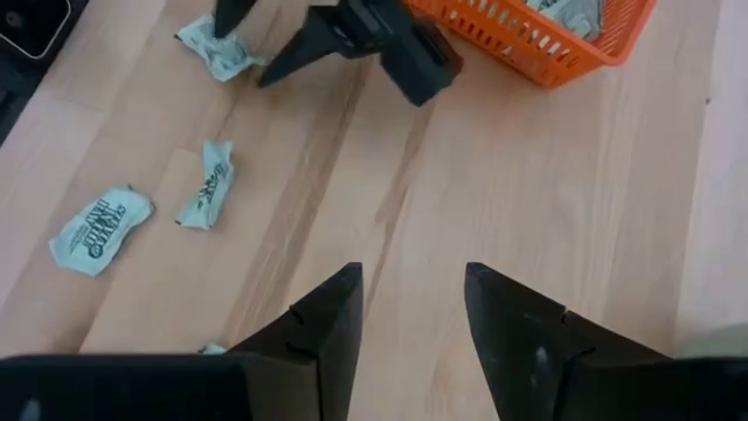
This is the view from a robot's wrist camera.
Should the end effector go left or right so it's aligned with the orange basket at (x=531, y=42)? right
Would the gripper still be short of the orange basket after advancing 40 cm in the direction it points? no
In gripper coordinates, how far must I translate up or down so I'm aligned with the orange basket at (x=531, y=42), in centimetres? up 7.3 cm
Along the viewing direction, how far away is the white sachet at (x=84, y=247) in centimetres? ~20.8 cm
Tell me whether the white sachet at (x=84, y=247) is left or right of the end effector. left
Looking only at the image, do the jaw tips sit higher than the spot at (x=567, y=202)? no
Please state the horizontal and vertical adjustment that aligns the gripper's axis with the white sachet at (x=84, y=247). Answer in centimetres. left 17.3 cm / down 3.5 cm
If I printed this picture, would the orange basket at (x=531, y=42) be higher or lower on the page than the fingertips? higher
